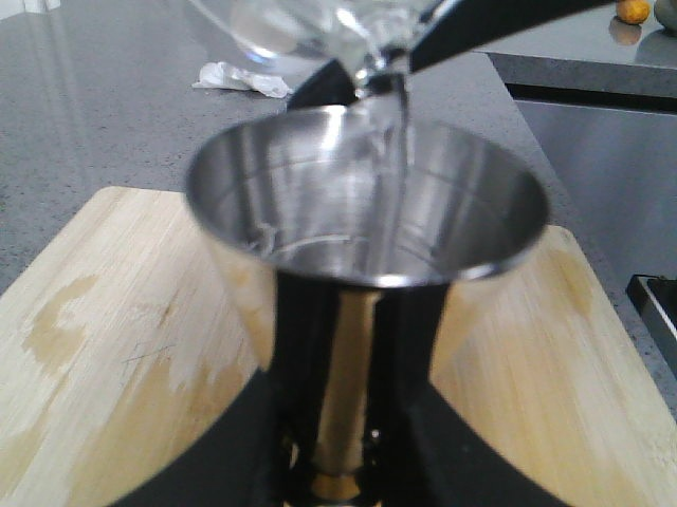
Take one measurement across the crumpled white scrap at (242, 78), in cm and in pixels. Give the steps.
Actual size: about 8.6 cm
Opposite edges: (199, 73), (287, 85)
Size in the image = sqrt((287 - 199)^2 + (85 - 73)^2) = 89 px
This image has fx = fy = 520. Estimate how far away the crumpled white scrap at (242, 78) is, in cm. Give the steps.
Depth = focal length * actual size / size in the image = 520 * 8.6 / 89 = 50.2 cm
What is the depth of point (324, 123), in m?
0.09
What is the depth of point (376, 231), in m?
0.09
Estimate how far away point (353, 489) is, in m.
0.09
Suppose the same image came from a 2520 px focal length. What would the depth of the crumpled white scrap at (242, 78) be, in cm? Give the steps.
Depth = focal length * actual size / size in the image = 2520 * 8.6 / 89 = 243.5 cm
